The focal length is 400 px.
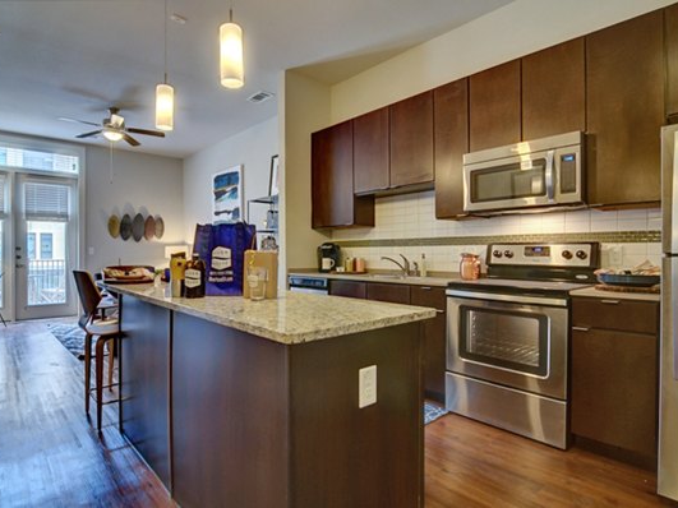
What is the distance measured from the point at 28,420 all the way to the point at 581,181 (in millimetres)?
3875

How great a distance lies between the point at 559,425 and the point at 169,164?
756 centimetres

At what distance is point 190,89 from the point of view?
452cm

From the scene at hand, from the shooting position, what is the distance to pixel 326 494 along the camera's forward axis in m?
1.20

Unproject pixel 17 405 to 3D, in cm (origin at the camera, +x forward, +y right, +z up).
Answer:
(283, -236, -111)

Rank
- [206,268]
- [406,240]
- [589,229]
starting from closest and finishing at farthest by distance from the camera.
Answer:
[206,268]
[589,229]
[406,240]

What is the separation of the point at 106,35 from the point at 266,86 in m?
1.64

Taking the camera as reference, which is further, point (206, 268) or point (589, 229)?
point (589, 229)

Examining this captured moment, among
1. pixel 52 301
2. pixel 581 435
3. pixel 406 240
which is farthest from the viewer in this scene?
pixel 52 301

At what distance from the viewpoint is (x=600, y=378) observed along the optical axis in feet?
7.19

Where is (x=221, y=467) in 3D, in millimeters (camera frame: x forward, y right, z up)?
(1423, -425, -772)

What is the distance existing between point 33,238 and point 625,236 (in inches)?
304

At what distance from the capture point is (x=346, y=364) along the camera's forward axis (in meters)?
1.25

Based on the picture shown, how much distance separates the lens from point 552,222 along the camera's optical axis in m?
2.92

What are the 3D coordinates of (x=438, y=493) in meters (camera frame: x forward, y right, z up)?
(1.91, 0.47, -1.14)

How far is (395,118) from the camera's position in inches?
140

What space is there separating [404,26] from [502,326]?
8.27 ft

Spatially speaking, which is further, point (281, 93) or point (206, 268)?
point (281, 93)

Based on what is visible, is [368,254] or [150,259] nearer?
[368,254]

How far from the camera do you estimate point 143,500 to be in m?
1.80

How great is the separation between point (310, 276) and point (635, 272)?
8.19 ft

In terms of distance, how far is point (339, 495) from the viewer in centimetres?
122

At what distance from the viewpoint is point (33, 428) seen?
2.47 m
